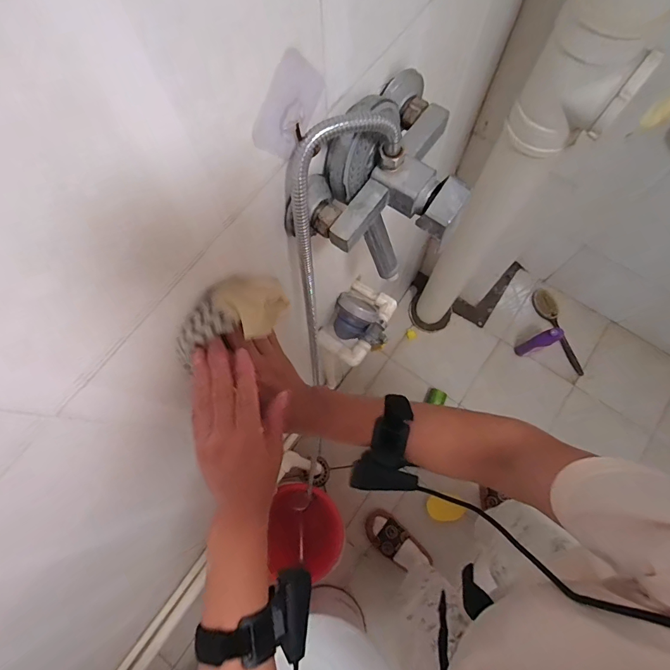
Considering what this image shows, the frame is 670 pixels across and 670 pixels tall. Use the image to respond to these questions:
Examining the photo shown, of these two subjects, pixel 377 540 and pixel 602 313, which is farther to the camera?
pixel 602 313

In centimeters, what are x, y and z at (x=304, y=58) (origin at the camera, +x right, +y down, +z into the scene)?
(-2.0, -18.4, 26.0)

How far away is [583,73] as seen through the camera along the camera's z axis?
0.513 metres

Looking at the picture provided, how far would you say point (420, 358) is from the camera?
4.837ft

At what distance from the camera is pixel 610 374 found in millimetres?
1518

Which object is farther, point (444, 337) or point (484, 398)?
point (444, 337)

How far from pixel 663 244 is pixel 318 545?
148.3 centimetres

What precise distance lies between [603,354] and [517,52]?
1260mm

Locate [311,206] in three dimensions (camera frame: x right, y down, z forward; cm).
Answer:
(-2.1, -11.8, 36.0)

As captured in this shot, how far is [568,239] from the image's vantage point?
1.385m

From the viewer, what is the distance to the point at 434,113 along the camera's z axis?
0.377 m

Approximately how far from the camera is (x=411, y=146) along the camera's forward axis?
37.5cm

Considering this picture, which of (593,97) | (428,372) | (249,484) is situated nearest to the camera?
(249,484)

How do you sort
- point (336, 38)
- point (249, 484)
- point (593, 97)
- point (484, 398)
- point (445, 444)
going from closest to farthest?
point (336, 38)
point (249, 484)
point (445, 444)
point (593, 97)
point (484, 398)

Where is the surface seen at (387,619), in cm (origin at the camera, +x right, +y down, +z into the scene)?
(16.4, 88.5, 122.0)

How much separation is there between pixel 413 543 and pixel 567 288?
1.137 metres

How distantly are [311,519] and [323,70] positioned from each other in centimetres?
129.9

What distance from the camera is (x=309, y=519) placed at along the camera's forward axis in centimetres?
130.1

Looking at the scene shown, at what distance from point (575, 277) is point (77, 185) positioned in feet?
5.560

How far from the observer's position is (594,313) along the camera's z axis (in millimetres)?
1593

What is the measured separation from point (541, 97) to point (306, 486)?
1131 mm

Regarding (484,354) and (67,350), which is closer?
(67,350)

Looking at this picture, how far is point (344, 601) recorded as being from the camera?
4.075ft
